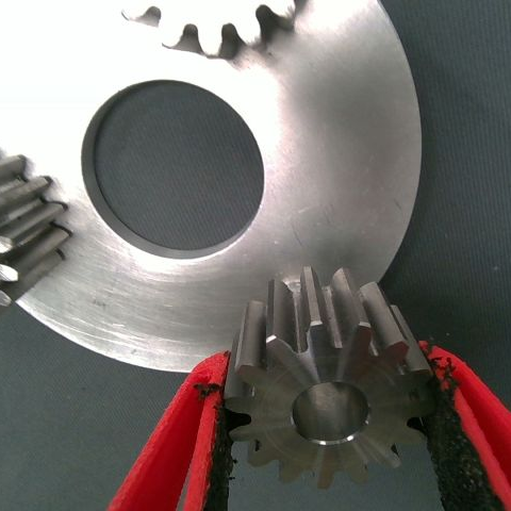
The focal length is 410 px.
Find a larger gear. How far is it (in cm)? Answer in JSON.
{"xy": [328, 389], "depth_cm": 8.4}
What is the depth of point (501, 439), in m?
0.067
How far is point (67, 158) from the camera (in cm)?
11.3
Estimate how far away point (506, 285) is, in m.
0.139
